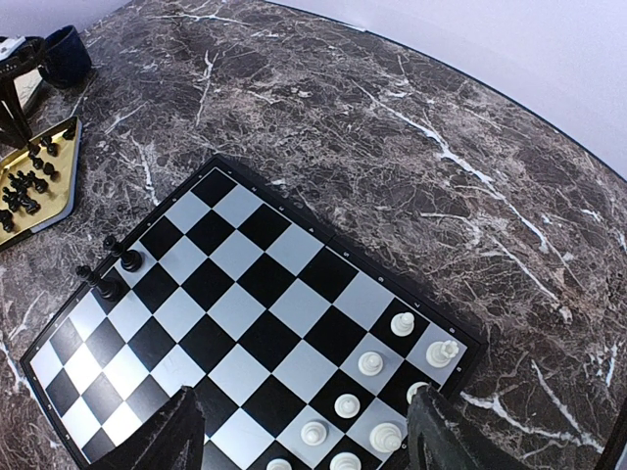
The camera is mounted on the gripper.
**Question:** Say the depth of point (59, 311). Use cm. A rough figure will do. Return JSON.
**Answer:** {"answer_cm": 24}

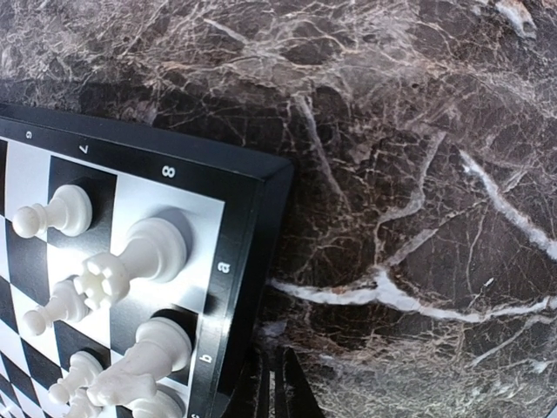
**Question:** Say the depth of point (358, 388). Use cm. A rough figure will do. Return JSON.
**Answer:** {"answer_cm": 9}

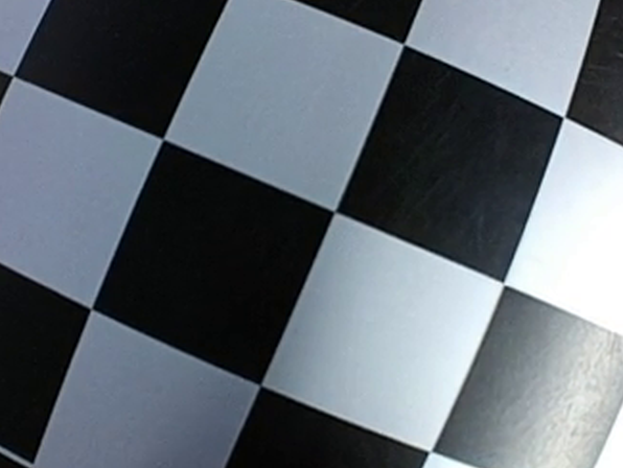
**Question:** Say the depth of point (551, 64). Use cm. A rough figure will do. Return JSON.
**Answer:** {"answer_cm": 11}

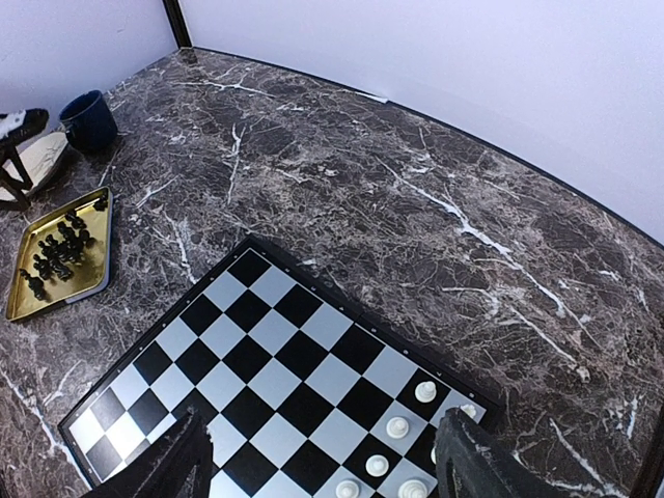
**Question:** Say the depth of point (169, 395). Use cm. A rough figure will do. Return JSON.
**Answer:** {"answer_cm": 26}

